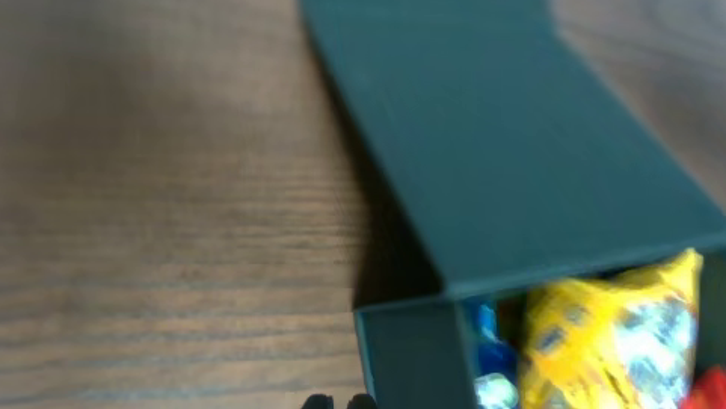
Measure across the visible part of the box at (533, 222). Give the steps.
Physical size: about 18.8 cm
Opposite edges: (381, 249), (704, 193)
Size in the image = sqrt((704 - 381)^2 + (249 - 193)^2) = 328 px
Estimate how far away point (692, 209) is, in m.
0.26
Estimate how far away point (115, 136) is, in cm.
21.5
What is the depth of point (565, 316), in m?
0.23
